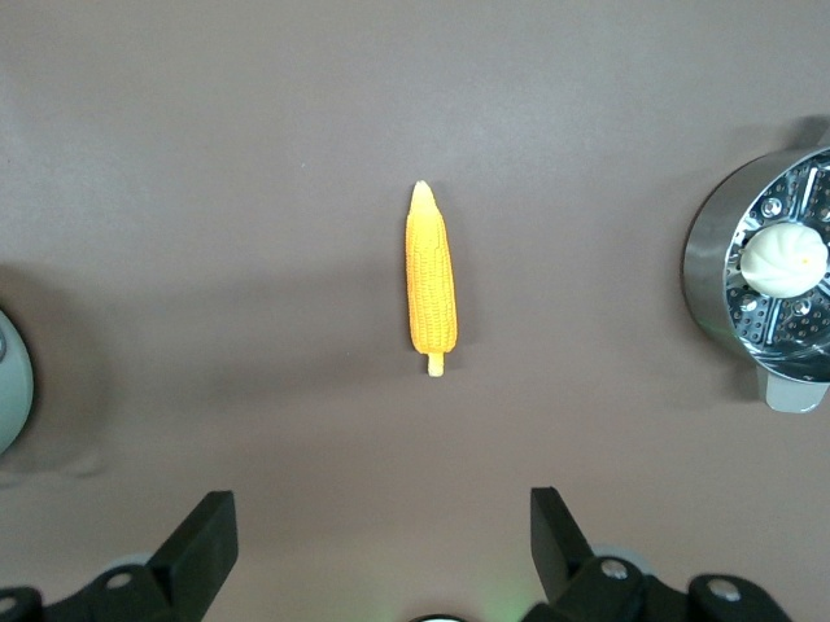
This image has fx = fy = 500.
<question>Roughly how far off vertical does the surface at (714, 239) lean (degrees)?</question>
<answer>8</answer>
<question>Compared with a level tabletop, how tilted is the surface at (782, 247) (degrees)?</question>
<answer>31</answer>
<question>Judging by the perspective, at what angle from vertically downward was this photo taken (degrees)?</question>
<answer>14</answer>
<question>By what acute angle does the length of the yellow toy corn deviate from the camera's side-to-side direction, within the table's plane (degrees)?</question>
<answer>85</answer>
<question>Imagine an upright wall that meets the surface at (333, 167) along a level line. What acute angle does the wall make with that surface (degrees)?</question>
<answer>90</answer>
